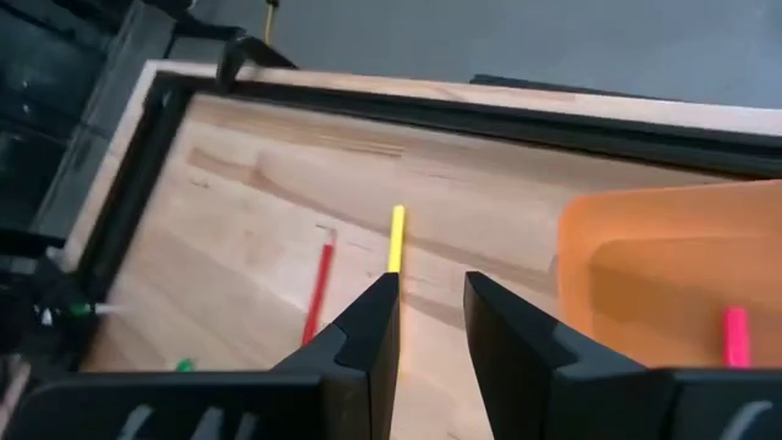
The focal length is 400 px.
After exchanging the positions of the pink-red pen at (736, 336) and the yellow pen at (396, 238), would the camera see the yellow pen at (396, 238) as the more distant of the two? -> no
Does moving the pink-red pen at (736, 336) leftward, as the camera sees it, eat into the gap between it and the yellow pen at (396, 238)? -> yes
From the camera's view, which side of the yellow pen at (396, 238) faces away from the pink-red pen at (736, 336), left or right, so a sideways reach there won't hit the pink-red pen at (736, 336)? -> left
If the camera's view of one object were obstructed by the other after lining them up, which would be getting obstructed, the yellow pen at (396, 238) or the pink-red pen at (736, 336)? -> the yellow pen
